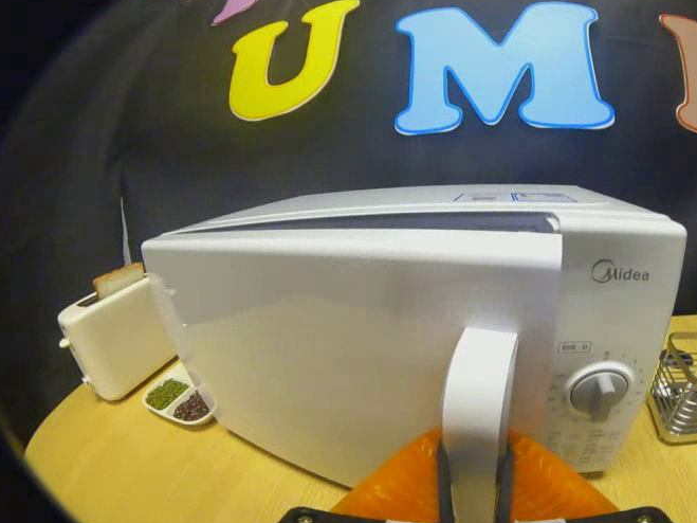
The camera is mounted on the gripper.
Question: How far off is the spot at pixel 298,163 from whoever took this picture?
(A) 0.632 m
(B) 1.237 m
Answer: A

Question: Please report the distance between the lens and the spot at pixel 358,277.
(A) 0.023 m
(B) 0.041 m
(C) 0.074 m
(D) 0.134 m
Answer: D

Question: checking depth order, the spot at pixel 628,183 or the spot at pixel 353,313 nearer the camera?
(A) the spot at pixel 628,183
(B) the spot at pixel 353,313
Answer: B

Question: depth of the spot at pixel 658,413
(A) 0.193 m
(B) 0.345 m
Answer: A

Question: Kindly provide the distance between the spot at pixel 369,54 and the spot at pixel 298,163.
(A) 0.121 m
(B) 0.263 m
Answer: B

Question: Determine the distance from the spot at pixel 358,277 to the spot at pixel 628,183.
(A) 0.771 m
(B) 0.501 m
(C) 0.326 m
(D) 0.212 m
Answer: B

